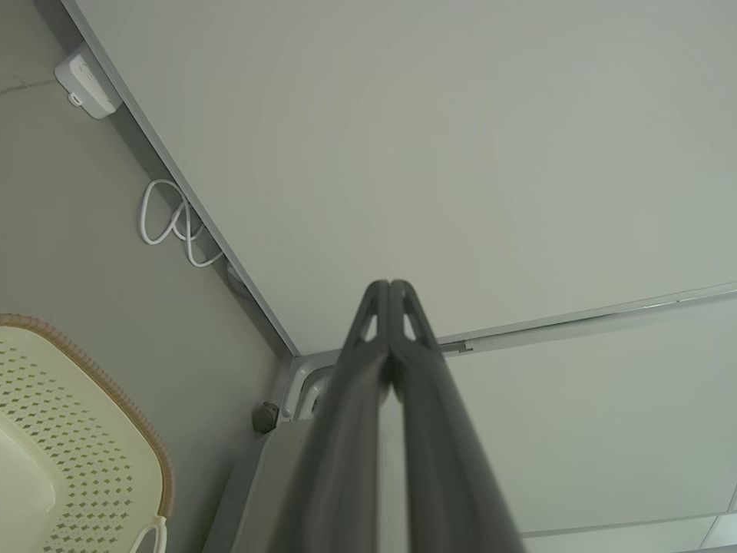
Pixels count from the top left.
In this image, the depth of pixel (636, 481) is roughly 1208 millimeters.
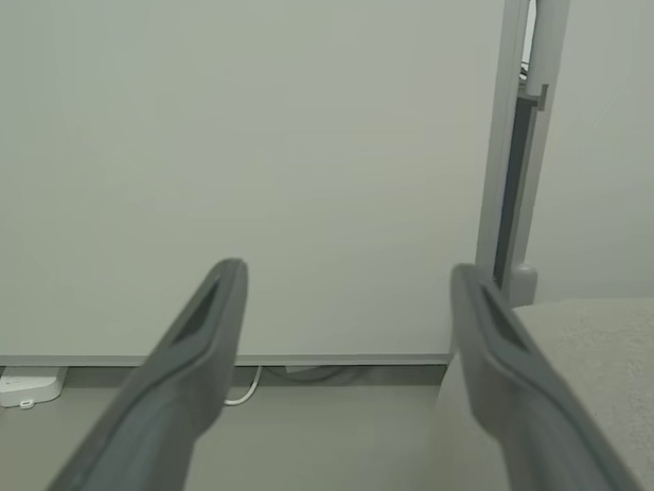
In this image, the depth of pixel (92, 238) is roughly 761 millimeters.
